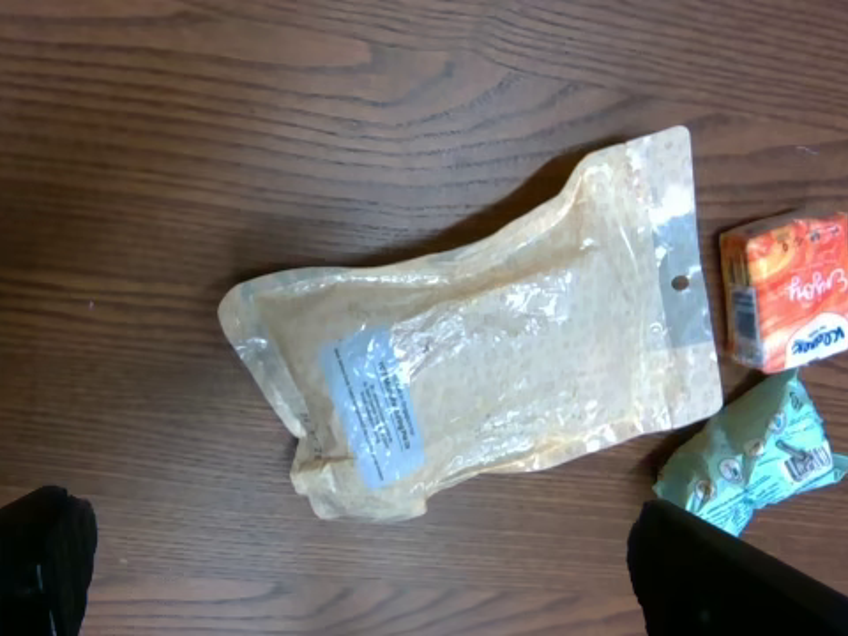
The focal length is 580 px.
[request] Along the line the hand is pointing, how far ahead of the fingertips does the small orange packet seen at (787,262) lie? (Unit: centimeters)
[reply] 19.4 centimeters.
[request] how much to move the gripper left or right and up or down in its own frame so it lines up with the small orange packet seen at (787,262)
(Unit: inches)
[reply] Right by 8.4 inches, then down by 1.0 inches.
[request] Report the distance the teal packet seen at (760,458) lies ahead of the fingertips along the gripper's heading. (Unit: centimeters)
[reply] 16.5 centimeters.
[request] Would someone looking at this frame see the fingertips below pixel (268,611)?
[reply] No.
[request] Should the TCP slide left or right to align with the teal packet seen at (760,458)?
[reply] Right.
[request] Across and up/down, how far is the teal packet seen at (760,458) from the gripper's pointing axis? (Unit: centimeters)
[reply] Right by 21.3 centimeters, then down by 12.4 centimeters.
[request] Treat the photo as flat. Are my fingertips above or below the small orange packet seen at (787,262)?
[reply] Below.
